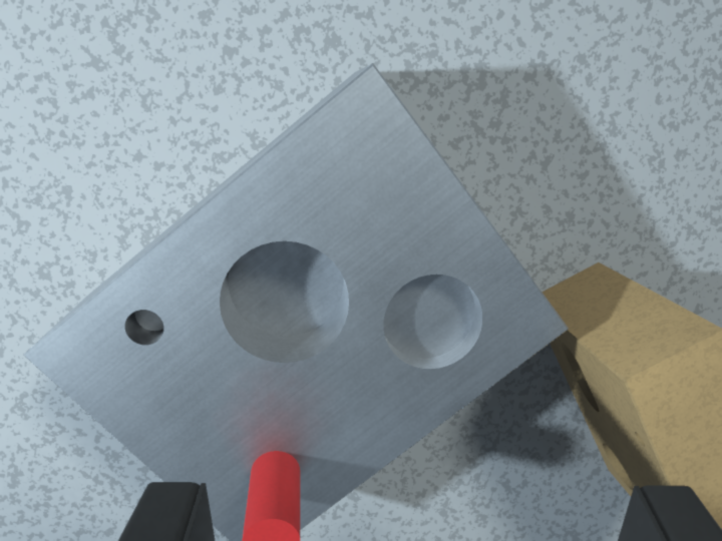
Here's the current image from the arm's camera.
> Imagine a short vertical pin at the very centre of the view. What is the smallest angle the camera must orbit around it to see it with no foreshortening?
about 73°
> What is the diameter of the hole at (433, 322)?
about 2.6 cm
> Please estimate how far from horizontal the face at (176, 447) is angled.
about 0°
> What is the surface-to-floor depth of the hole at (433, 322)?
about 0.7 cm
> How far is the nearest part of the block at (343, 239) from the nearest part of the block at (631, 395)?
about 1.1 cm
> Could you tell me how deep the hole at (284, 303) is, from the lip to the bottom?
about 1.8 cm
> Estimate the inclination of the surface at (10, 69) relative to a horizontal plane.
about 0°
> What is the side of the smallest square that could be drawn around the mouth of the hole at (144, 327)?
about 0.9 cm
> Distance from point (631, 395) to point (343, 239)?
about 8.1 cm
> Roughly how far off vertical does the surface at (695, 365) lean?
about 90°
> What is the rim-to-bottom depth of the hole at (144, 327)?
about 1.0 cm
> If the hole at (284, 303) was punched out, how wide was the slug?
about 3.2 cm
